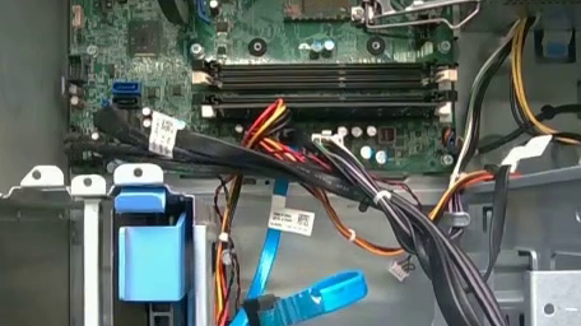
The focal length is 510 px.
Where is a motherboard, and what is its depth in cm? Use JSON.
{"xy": [236, 26], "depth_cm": 32.1}
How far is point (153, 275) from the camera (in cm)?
17.8
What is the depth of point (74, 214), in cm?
33.3
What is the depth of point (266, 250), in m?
0.278
